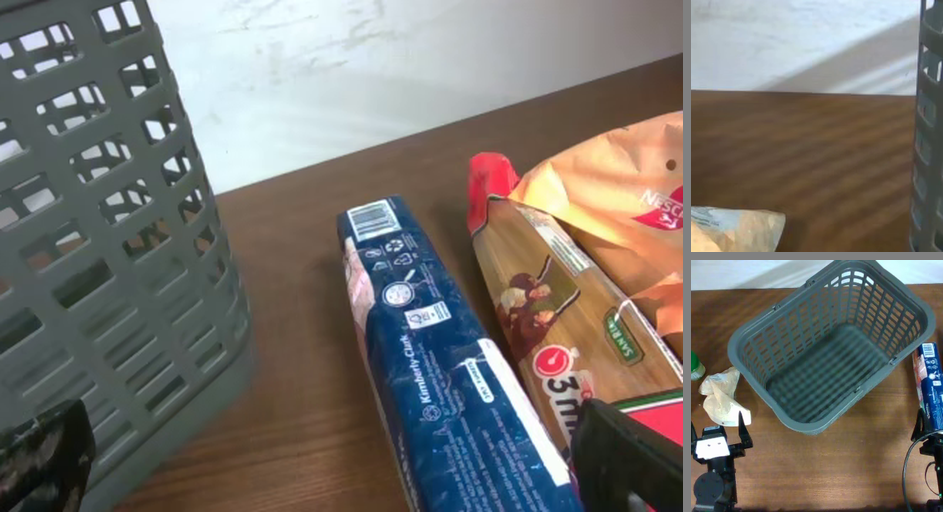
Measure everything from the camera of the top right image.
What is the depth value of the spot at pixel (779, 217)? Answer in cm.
32.8
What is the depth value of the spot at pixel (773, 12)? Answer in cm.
57.4
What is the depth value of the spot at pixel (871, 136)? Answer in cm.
52.0
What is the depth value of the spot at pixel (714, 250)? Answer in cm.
24.4
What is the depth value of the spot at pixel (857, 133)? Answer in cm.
52.5
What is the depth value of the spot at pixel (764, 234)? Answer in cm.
30.1
